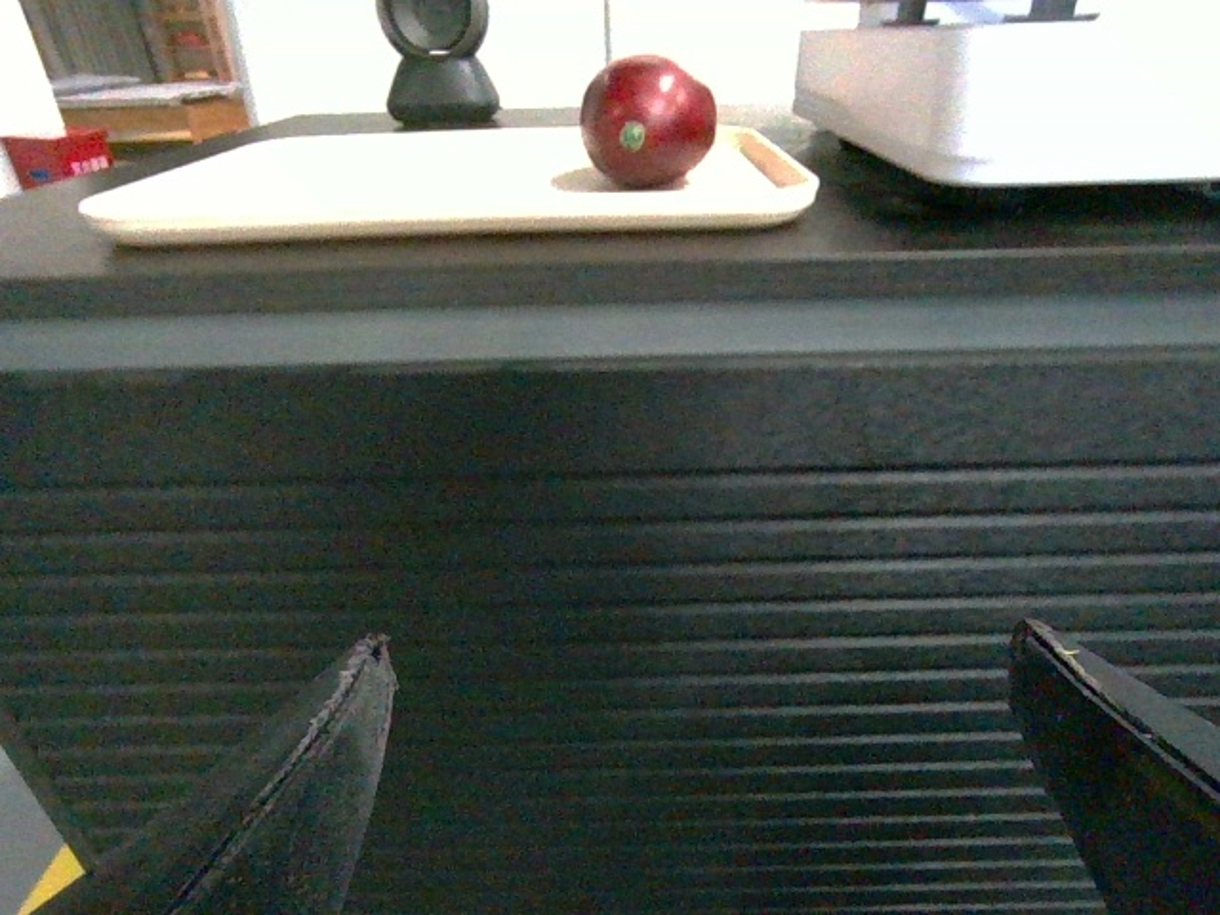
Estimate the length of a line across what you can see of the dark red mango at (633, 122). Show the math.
Physical span ≈ 6.4 cm
Opposite edges: (580, 122), (717, 122)
Apparent span = 717 − 580 = 137 px
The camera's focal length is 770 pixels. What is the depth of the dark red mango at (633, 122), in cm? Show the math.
Distance from the camera = focal length × physical span ÷ apparent span = 770 × 6.4 ÷ 137 = 36.0 cm
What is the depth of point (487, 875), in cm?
43.0
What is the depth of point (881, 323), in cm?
28.1
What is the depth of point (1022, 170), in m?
0.291
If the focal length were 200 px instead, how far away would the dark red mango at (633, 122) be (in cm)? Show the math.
Distance from the camera = focal length × physical span ÷ apparent span = 200 × 6.4 ÷ 137 = 9.3 cm
